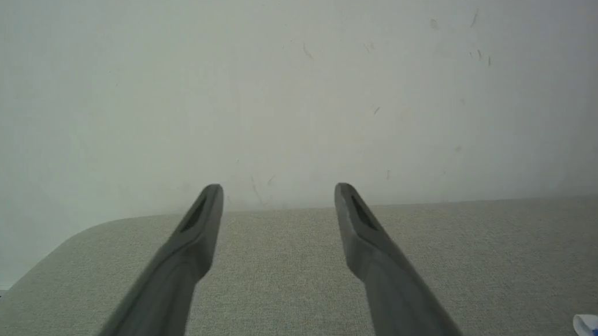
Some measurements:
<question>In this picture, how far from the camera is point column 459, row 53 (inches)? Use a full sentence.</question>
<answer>The distance between the lens and point column 459, row 53 is 17.9 inches.</answer>
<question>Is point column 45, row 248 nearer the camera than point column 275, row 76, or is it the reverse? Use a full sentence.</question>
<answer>Looking at point column 45, row 248 and point column 275, row 76, the camera sits closer to point column 275, row 76.</answer>
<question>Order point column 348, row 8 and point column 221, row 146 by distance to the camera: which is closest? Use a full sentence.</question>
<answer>Of the two, point column 348, row 8 and point column 221, row 146, the one nearest the camera is point column 348, row 8.</answer>
